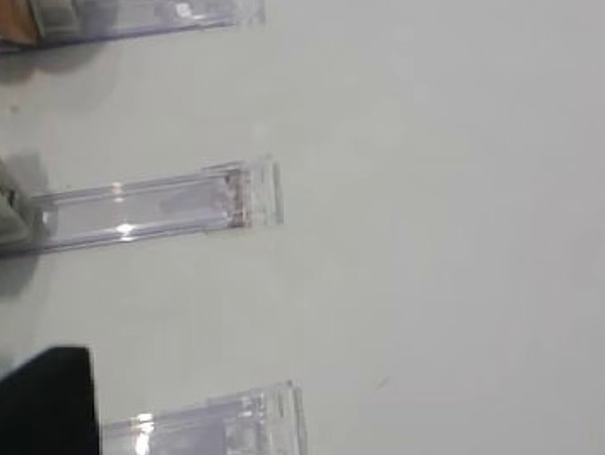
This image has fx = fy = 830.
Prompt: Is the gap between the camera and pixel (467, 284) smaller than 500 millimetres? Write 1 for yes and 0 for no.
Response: 1

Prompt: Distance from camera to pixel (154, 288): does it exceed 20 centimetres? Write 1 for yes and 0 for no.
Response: 1

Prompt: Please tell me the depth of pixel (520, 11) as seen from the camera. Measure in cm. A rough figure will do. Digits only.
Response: 48

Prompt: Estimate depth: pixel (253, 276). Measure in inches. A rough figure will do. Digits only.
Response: 15

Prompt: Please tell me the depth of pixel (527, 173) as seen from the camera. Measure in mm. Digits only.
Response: 407

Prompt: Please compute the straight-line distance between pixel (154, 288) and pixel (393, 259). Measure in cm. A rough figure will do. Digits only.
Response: 11

